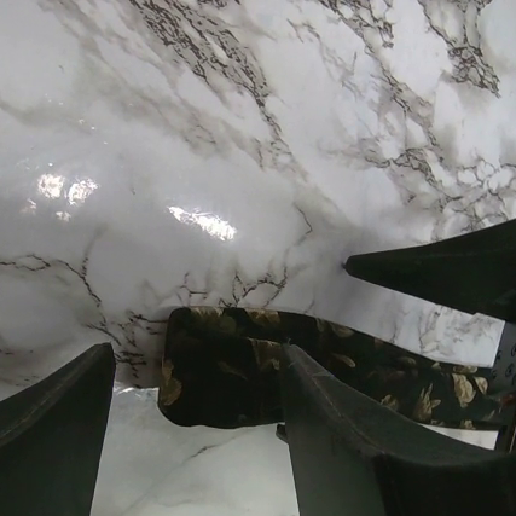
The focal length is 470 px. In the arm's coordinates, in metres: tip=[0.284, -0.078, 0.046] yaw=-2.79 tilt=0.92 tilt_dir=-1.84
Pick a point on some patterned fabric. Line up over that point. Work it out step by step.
Patterned fabric: pixel (222, 351)
Where the gripper would land: (159, 341)
Error right in the picture ≈ 0.019 m
Error up in the picture ≈ -0.005 m
Picture right, in the arm's axes = (cos(yaw), sin(yaw)) = (cos(-2.79), sin(-2.79)) = (-0.939, -0.344)
Picture up, in the arm's axes = (-sin(yaw), cos(yaw)) = (0.344, -0.939)
Move = error right × picture right + error up × picture up = 0.019 × (-0.939, -0.344) + (-0.005) × (0.344, -0.939) = (-0.020, -0.002) m
Target = tip + move = (0.284, -0.078) + (-0.020, -0.002) = (0.264, -0.080) m
Distance to move = √((-0.020)² + (-0.002)²) = 0.02010 m
Lined up before moving (within 0.02 m)? 0.02010 ≥ 0.02, so no
